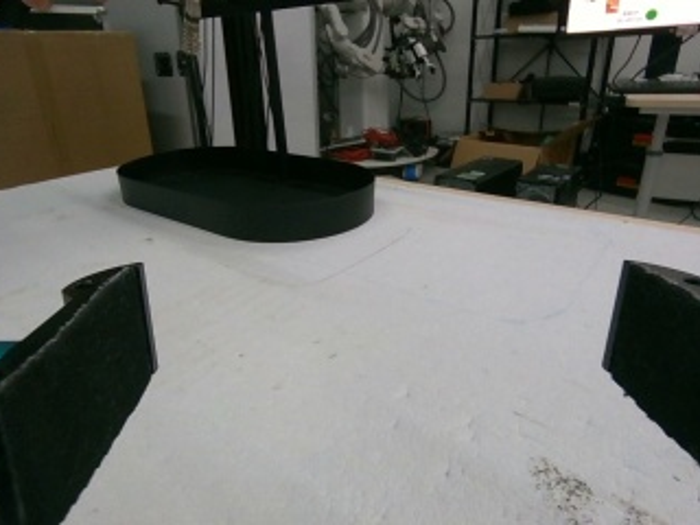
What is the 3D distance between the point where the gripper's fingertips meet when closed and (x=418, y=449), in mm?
91

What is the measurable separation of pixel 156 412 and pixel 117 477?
0.109 ft

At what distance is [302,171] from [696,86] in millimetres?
1262

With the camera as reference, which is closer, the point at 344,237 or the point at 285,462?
the point at 285,462

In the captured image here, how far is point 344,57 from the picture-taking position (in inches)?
109.40

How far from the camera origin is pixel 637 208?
168.0 centimetres

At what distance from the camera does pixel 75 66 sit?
1.643 meters

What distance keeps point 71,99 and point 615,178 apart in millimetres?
2570

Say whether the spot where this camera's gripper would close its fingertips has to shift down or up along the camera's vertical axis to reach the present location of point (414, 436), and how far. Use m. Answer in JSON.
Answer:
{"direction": "down", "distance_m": 0.059}

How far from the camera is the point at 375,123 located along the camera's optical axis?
10.260 feet

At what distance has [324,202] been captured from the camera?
0.360 m

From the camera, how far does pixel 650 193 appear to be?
63.72 inches

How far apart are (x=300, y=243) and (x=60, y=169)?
1.734 metres

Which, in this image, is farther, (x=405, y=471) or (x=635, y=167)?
(x=635, y=167)

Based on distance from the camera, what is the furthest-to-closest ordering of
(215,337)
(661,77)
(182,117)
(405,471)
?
1. (182,117)
2. (661,77)
3. (215,337)
4. (405,471)

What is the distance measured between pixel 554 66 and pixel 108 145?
2.556 metres

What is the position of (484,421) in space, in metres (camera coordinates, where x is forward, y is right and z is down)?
(0.188, 0.052, 0.062)

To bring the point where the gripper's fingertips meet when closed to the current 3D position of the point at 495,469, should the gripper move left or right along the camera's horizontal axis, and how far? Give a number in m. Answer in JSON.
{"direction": "right", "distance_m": 0.047}

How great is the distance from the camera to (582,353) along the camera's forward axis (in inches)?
8.94

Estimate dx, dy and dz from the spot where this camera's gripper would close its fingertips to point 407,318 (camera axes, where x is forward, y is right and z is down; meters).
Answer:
(0.146, 0.027, 0.024)

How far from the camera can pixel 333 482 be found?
0.532 feet

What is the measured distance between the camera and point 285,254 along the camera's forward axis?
1.124 ft

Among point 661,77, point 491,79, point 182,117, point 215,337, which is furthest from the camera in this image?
point 491,79

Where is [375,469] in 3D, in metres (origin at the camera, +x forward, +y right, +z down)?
(0.167, 0.009, 0.073)

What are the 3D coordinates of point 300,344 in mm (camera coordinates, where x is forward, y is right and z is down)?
(238, -25, 41)

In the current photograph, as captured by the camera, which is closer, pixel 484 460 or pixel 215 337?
pixel 484 460
